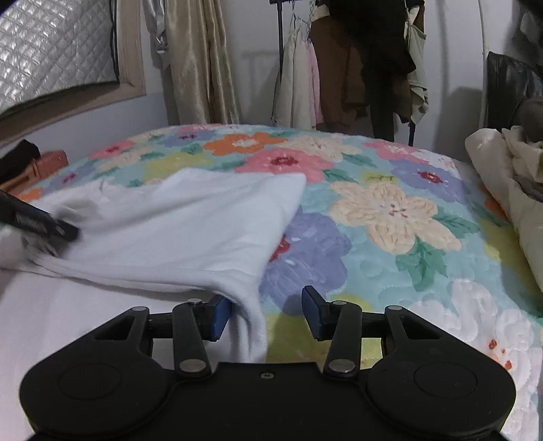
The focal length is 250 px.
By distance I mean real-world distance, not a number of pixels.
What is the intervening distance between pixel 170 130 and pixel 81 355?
80.0cm

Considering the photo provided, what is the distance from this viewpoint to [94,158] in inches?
22.68

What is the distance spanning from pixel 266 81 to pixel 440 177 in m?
1.10

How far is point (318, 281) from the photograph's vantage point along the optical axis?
0.18 m

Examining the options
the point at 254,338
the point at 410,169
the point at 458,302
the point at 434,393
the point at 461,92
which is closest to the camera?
the point at 434,393

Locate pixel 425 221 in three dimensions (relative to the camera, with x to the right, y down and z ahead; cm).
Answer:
(17.9, -1.7, 24.8)

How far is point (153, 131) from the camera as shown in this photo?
757 mm

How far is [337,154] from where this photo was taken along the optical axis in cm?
42.6

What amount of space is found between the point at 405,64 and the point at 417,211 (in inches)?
24.70

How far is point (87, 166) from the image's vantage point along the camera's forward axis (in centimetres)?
52.3

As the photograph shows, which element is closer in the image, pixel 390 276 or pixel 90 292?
pixel 90 292

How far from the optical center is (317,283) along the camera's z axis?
0.18 m

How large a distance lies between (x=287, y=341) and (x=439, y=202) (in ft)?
0.94

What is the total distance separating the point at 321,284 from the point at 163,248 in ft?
0.40

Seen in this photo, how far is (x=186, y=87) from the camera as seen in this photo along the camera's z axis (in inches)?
38.09

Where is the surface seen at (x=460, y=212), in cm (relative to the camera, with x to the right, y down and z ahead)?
(25.6, -3.1, 26.4)

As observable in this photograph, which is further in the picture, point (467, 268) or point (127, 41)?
point (127, 41)

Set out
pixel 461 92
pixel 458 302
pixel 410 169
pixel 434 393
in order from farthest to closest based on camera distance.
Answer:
pixel 461 92
pixel 410 169
pixel 458 302
pixel 434 393

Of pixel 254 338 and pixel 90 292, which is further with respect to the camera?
pixel 90 292

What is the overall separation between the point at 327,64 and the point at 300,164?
59.7 centimetres

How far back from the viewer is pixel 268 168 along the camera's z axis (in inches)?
14.38

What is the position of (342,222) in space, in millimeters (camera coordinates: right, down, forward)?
(76, -14, 249)

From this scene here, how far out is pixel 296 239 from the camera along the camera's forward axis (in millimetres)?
227
